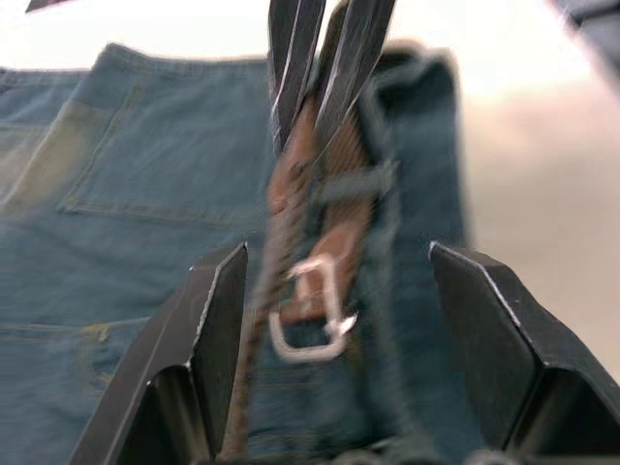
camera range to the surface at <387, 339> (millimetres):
155
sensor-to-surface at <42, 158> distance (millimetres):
291
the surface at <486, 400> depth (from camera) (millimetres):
73
